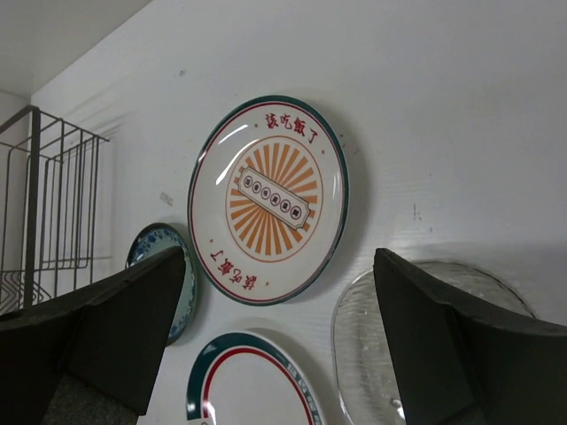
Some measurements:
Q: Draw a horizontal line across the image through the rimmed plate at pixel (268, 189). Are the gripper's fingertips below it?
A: Yes.
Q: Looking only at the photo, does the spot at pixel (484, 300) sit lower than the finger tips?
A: Yes.
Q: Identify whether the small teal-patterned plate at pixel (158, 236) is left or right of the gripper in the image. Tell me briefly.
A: Confirmed: left.
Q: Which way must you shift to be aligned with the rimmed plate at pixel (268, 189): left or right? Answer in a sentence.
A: It's left for the rimmed plate at pixel (268, 189).
